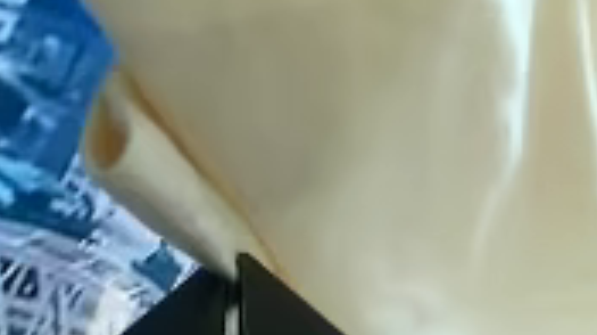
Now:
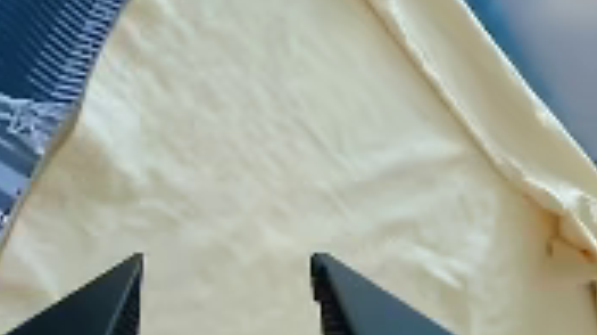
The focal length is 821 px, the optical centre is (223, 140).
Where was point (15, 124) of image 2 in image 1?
out of view
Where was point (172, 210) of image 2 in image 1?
out of view
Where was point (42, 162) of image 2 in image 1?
out of view
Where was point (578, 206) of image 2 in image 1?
out of view
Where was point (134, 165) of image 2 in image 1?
out of view
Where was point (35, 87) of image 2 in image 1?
out of view
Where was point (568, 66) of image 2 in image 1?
out of view
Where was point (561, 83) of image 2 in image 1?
out of view
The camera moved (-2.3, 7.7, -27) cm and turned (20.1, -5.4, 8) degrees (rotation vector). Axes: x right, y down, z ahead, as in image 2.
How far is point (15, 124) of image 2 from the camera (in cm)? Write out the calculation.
In image 1: out of view, so can't triangulate
Estimated depth ≈ 32.5 cm
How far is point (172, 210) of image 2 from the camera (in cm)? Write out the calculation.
In image 1: out of view, so can't triangulate
Estimated depth ≈ 37.1 cm
